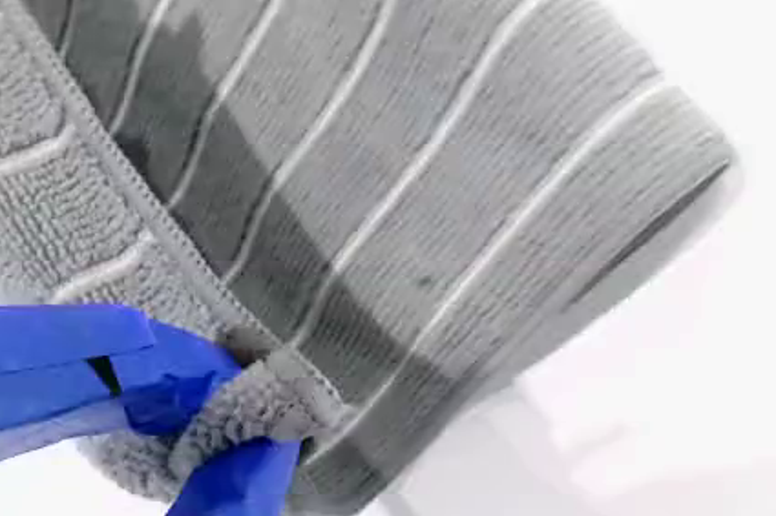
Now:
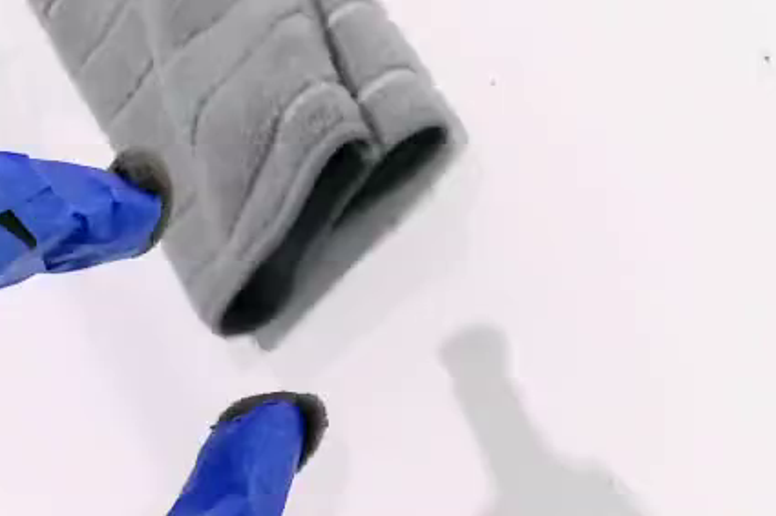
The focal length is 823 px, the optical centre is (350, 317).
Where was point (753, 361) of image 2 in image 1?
out of view
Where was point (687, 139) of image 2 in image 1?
out of view
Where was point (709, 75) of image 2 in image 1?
out of view
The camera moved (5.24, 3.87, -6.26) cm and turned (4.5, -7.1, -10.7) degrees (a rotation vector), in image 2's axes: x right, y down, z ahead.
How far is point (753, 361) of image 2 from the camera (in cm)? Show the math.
Same point in image 1: out of view, so can't triangulate
Estimated depth ~ 17.7 cm
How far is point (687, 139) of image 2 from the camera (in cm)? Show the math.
Same point in image 1: out of view, so can't triangulate
Estimated depth ~ 18.3 cm
